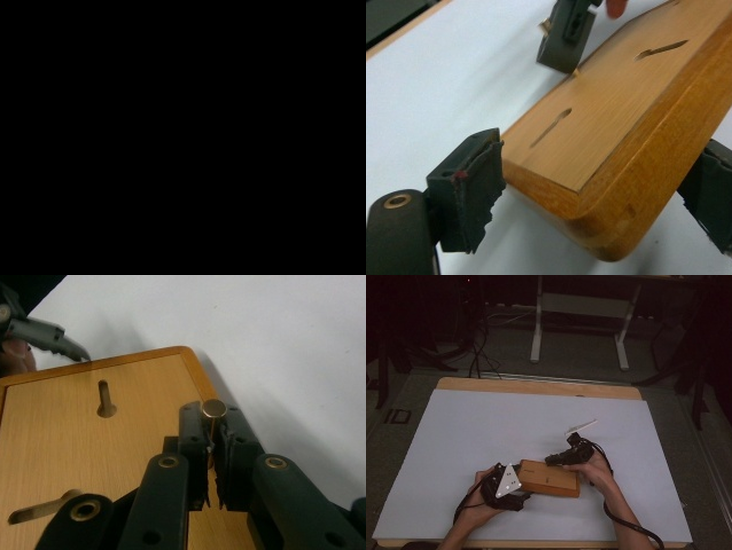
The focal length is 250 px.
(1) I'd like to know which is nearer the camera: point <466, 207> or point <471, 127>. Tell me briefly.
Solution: Should be point <466, 207>.
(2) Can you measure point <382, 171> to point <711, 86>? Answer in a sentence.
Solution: It's about 23.0 centimetres.
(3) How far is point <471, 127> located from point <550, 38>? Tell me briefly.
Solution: Roughly 9.9 centimetres.
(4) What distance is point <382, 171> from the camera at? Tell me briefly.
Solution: Approximately 20.6 centimetres.
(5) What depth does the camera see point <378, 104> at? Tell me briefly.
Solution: 27.0 centimetres.
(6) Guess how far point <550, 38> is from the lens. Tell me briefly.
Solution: About 15.3 centimetres.
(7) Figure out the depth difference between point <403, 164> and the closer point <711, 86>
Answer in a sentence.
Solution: Point <403, 164> is 13.9 centimetres farther back.
